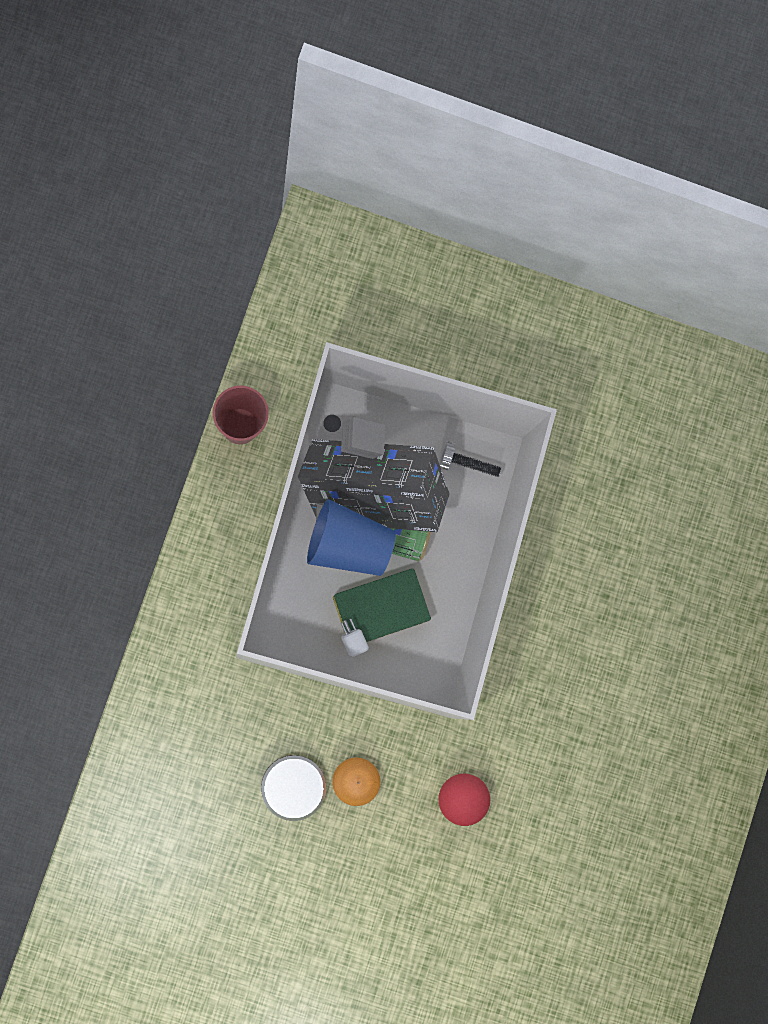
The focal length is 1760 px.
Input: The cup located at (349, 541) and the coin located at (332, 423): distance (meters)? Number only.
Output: 0.27
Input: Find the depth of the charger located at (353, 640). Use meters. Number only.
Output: 2.28
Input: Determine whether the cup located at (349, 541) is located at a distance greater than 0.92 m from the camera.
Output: yep
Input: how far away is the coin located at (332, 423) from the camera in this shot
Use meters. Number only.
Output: 2.39
